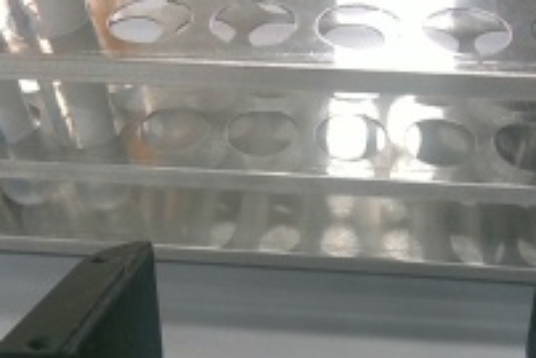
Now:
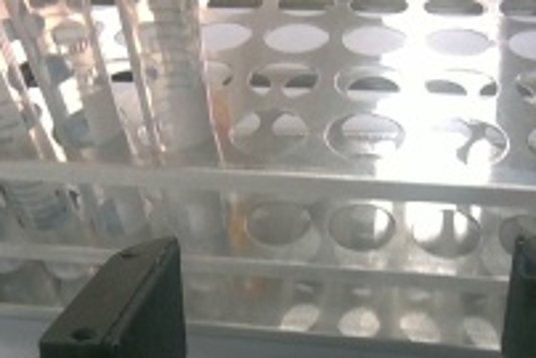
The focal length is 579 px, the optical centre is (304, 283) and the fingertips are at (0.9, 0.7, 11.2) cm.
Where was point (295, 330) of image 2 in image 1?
[210, 246]
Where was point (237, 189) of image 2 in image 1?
[133, 81]
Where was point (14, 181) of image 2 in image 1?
out of view
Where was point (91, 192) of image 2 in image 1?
out of view
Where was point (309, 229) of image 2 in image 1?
[214, 127]
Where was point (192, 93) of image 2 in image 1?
out of view
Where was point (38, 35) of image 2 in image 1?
out of view
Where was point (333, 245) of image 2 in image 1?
[240, 147]
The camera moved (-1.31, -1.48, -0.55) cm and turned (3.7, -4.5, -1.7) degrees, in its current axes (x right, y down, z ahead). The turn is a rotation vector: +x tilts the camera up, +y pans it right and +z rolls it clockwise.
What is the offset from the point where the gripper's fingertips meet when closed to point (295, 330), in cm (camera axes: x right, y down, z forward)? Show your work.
Same point in image 1: (210, 246)
Lens distortion: small
Without the rotation = (210, 246) rotated by (-3.7, 4.5, 1.7) degrees = (257, 282)
Parallax in y = 282 − 330 = -48 px
Pixels from centre = 282 − 283 = -1 px
Depth = (focal length × move down − pixels from centre × move ahead) / parallax = (579 × (-1.48) − (-1) × (-0.55)) / (-48) = (-856.92 − 0.55) / (-48) = -857.47 / (-48) = 17.9 cm
Right of the camera = (x − centre x) × depth / focal length = (295 − 304) × 17.9 / 579 = -0.3 cm
Down from the camera = (y − centre y) × depth / focal length = (330 − 283) × 17.9 / 579 = 1.5 cm
From the fingertips = (right, down, depth) − fingertips = (-0.3, 1.5, 17.9) − (0.9, 0.7, 11.2) = (-1.2, 0.8, 6.7) cm
Is that point where the fingertips would close? no
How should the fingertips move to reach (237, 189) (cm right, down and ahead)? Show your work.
Same point in image 1: (133, 81)
Lens distortion: small
Without the rotation = (133, 81) rotated by (-3.7, 4.5, 1.7) degrees = (190, 121)
Parallax in y = 121 − 189 = -68 px
Pixels from centre = 121 − 283 = -162 px
Depth = (focal length × move down − pixels from centre × move ahead) / parallax = (579 × (-1.48) − (-162) × (-0.55)) / (-68) = (-856.92 − 89.1) / (-68) = -946.02 / (-68) = 13.9 cm
Right of the camera = (x − centre x) × depth / focal length = (237 − 304) × 13.9 / 579 = -1.6 cm
Down from the camera = (y − centre y) × depth / focal length = (189 − 283) × 13.9 / 579 = -2.3 cm
From the fingertips = (right, down, depth) − fingertips = (-1.6, -2.3, 13.9) − (0.9, 0.7, 11.2) = (-2.5, -3.0, 2.7) cm
Is that point where the fingertips would close? no
